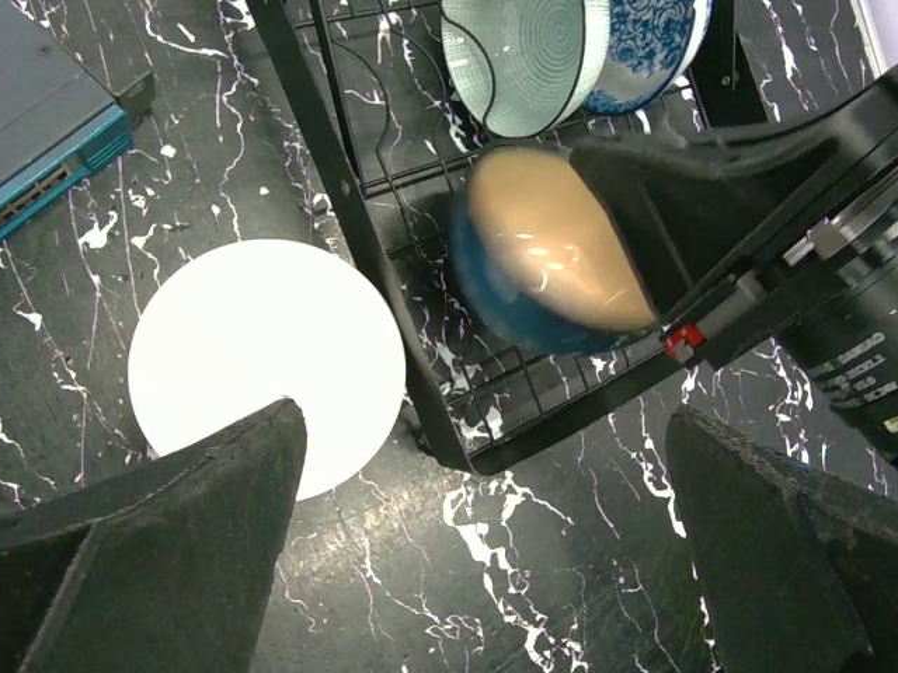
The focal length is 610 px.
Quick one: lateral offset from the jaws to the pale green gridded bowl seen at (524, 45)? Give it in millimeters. right: 19 mm
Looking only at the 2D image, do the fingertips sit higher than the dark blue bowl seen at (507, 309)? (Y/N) N
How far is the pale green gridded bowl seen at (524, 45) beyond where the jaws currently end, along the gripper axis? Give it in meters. about 0.275 m
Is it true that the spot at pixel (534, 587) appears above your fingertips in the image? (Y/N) N
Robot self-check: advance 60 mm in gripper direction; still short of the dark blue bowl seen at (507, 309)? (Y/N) Y
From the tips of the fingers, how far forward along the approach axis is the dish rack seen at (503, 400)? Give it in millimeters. about 132 mm
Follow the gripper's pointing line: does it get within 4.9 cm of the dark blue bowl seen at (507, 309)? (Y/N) N
